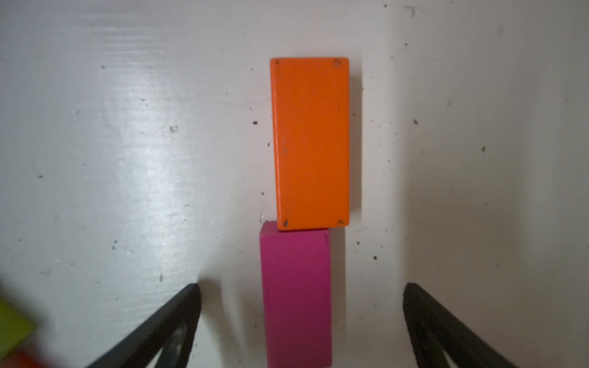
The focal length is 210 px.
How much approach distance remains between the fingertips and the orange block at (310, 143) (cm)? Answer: 1.5 centimetres
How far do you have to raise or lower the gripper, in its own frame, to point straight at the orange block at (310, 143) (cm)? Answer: up by 6.4 centimetres
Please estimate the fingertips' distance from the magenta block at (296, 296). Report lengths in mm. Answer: 8 millimetres
